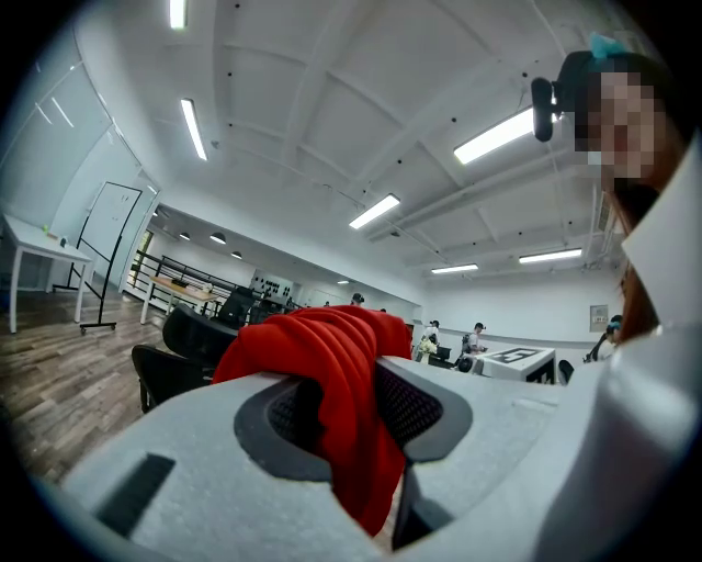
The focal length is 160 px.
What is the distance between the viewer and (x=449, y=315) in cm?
524.5

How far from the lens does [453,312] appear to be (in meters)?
5.149

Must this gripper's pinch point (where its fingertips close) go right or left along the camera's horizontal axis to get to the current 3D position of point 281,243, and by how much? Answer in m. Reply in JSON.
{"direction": "left", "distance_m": 1.755}

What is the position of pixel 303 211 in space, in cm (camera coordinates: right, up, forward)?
(-130.4, 179.4, 420.0)

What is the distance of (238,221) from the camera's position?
3.406m

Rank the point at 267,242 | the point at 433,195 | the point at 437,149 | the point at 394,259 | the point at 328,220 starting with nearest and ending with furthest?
the point at 437,149
the point at 433,195
the point at 267,242
the point at 328,220
the point at 394,259

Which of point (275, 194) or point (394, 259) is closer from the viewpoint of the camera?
point (275, 194)

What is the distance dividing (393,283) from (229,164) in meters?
5.995

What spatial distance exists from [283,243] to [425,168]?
350.1cm

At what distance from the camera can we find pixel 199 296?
215.9 cm

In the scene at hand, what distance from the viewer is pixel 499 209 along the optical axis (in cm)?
246.2

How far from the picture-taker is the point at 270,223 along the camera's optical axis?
378.3cm

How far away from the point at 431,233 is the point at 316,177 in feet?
10.442

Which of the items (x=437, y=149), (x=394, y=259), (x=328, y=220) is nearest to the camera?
(x=437, y=149)

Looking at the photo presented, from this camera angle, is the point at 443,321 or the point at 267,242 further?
the point at 443,321

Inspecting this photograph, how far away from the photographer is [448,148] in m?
1.942

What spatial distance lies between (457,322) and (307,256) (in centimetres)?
521.9

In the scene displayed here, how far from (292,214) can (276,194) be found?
686 mm

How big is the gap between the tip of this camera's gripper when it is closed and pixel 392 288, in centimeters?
551.0

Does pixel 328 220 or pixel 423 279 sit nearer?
pixel 328 220

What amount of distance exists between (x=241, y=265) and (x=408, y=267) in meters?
7.716

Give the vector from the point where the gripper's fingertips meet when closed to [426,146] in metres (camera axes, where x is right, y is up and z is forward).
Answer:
(1.144, 2.085, 1.929)

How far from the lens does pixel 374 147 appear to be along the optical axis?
246.5 cm

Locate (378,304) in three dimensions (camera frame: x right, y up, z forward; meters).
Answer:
(1.126, -1.112, 6.701)

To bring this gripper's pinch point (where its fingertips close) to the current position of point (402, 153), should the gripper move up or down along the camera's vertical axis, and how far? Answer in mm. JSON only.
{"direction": "up", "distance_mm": 2097}

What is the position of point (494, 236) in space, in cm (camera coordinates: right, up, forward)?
(325.4, 94.0, 303.9)

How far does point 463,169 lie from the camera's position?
7.033 feet
